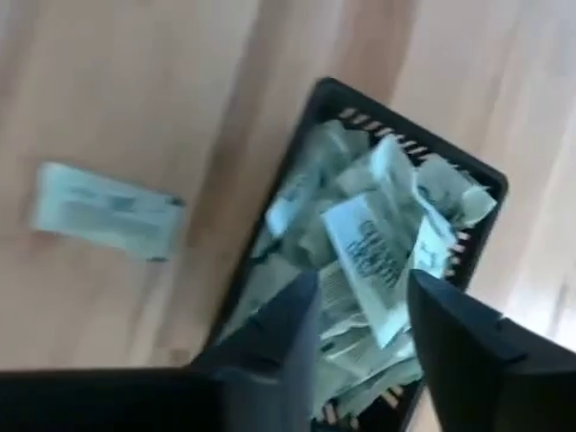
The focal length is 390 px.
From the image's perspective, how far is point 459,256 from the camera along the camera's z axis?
0.18m

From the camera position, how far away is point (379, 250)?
0.16m

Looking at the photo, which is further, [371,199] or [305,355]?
[371,199]

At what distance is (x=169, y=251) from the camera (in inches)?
8.33

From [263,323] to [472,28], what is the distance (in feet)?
0.80

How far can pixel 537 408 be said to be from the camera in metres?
0.05

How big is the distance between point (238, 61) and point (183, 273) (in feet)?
0.38

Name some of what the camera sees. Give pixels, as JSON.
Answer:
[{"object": "black mesh tray", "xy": [331, 102]}]

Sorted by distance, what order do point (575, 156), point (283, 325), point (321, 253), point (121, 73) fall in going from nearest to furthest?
1. point (283, 325)
2. point (321, 253)
3. point (121, 73)
4. point (575, 156)

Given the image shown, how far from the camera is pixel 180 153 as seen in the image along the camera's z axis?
0.21 meters

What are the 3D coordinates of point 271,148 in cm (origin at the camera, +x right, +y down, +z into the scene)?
(-0.8, -3.7, 21.6)

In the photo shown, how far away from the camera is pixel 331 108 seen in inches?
6.75

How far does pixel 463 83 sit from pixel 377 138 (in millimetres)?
107

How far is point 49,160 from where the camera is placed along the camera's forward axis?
0.20 m

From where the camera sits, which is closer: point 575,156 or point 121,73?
point 121,73

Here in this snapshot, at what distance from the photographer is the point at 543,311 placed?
26.9cm

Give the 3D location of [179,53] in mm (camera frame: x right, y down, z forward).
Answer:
(-54, -82, 202)

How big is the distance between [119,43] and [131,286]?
0.393 ft
